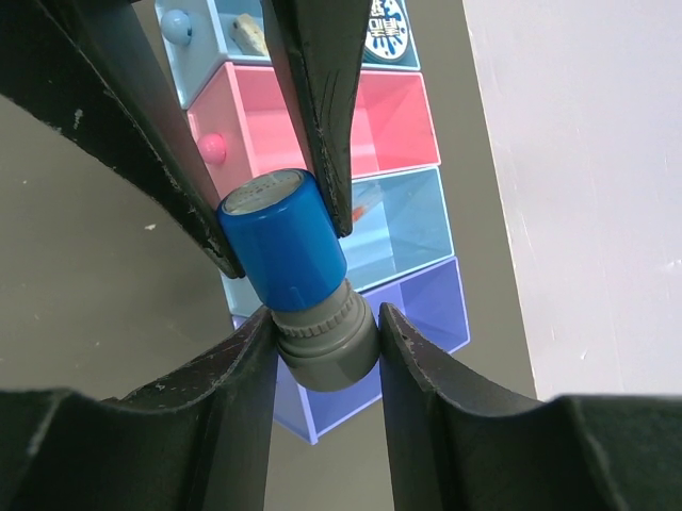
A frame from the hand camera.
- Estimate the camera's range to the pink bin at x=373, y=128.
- about 38.0 centimetres
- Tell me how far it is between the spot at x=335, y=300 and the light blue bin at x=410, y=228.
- about 26.1 centimetres
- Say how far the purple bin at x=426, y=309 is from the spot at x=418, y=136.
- about 15.0 centimetres
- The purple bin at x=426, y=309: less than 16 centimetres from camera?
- no
